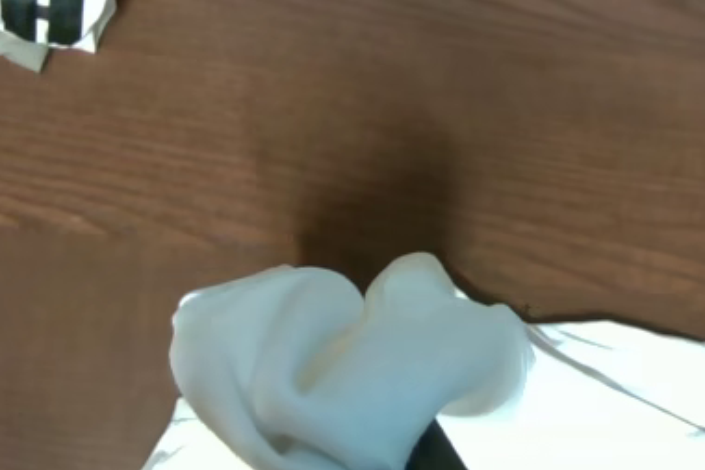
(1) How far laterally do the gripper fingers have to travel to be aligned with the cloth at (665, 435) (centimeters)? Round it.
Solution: Right by 18cm
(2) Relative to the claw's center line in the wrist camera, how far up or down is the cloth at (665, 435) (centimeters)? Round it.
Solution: Down by 22cm
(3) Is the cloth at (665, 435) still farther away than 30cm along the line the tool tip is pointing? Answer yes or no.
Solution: No
